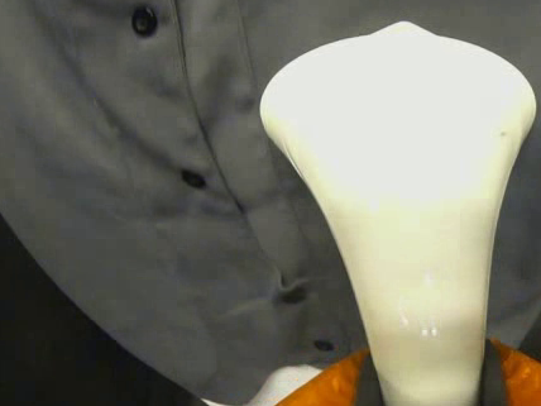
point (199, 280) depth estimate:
30.5 cm
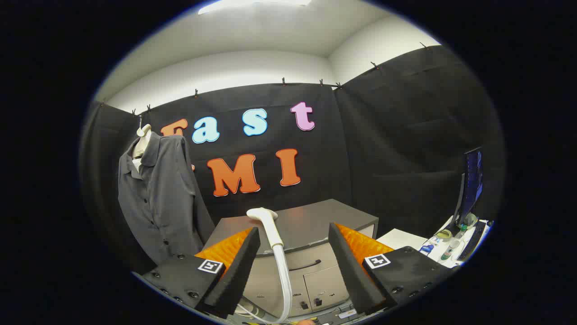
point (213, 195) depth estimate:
107.4 cm
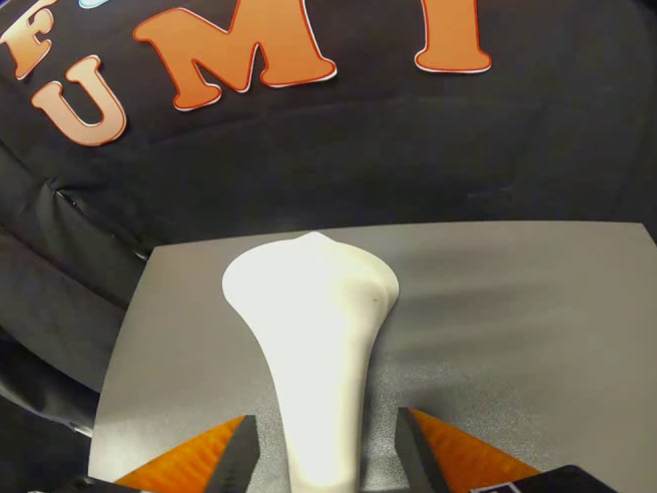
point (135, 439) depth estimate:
19.4 cm
